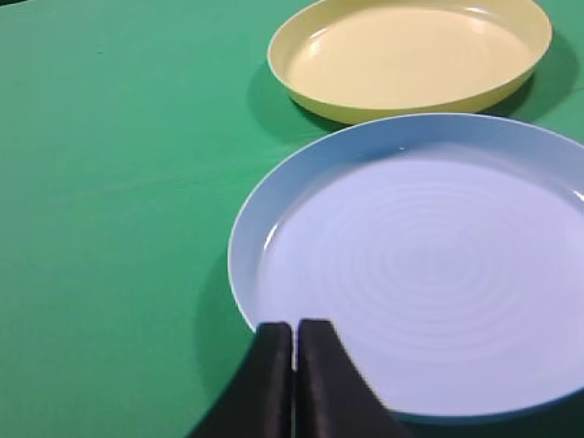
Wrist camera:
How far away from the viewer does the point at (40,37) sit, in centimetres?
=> 60.2cm
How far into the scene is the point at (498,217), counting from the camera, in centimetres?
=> 33.4cm
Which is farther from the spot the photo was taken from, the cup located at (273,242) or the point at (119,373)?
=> Not in view
